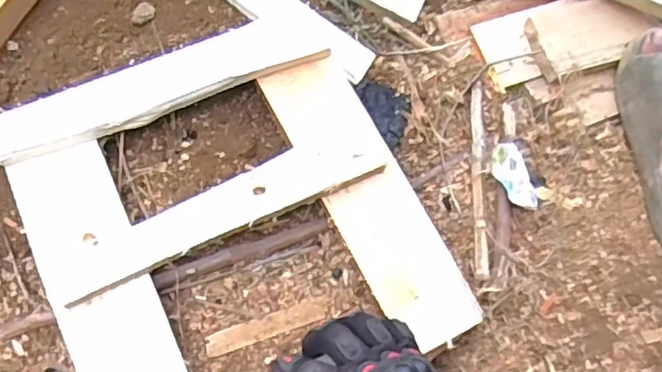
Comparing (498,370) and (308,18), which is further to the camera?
(308,18)

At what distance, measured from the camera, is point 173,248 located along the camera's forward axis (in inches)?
21.32

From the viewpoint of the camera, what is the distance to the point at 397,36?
28.44 inches

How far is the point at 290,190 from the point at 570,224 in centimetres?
31.9

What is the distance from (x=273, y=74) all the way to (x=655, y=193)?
43.8cm

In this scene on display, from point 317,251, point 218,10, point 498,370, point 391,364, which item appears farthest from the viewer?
point 218,10

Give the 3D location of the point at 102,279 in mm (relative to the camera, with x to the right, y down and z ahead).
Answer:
(-210, 86, 537)

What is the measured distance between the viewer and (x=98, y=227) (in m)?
0.56

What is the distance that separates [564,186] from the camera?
684mm

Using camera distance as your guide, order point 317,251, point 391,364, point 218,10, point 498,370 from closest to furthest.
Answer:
1. point 391,364
2. point 498,370
3. point 317,251
4. point 218,10

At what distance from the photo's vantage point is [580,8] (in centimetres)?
75.3

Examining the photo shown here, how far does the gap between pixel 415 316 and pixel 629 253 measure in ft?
0.82

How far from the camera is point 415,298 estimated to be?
0.57m

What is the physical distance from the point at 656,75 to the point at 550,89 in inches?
4.54

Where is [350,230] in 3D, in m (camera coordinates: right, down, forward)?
(0.020, 0.044, 0.587)

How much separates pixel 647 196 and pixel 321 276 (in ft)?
1.23

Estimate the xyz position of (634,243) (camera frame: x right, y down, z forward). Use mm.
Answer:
(325, 62, 626)

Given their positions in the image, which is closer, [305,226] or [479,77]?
[305,226]

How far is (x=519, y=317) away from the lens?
1.954 ft

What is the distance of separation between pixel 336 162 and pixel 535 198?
0.23 m

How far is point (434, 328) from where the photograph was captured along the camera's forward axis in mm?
547

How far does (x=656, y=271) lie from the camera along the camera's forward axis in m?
0.61

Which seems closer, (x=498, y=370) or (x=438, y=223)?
(x=498, y=370)
